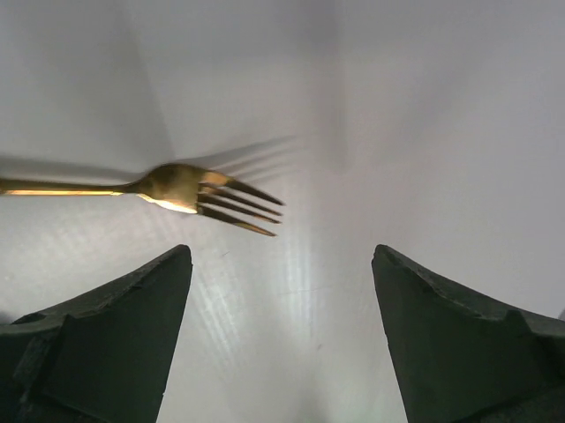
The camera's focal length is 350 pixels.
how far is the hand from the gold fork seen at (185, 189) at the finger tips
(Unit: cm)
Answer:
4.9 cm
